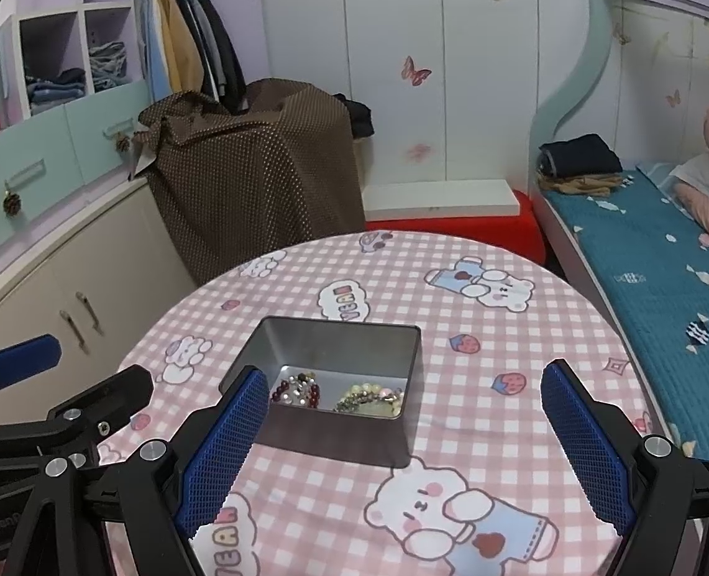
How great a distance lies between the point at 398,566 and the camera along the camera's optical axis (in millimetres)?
208

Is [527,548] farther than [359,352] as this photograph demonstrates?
No

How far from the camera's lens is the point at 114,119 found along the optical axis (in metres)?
0.919

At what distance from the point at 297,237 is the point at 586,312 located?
2.557ft

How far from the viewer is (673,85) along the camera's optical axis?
111.0cm

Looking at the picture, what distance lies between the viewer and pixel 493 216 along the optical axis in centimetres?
137.8

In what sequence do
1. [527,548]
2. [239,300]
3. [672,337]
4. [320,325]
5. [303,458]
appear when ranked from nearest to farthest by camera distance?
[527,548], [303,458], [320,325], [239,300], [672,337]

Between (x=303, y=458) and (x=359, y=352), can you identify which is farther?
(x=359, y=352)

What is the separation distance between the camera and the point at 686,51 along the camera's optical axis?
0.989 m

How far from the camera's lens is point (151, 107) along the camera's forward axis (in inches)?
39.92

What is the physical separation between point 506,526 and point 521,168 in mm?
1649

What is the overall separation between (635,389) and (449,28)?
4.995ft

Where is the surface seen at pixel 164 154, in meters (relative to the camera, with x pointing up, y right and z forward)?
(0.380, -0.570, 0.986)

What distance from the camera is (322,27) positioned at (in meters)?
1.346

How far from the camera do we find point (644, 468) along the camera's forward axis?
6.0 centimetres

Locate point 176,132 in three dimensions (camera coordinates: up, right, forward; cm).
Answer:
(44.2, -53.6, 97.8)

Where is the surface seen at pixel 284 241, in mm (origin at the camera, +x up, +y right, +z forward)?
(124, -191, 1025)

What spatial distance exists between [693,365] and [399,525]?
745 millimetres

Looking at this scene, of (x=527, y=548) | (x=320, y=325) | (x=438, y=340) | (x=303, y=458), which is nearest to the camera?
(x=527, y=548)

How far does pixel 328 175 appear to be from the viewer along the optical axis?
1146 mm

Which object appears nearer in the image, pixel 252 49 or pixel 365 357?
pixel 365 357

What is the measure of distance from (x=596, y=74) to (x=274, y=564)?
5.961ft

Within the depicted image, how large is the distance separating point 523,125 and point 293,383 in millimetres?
1552
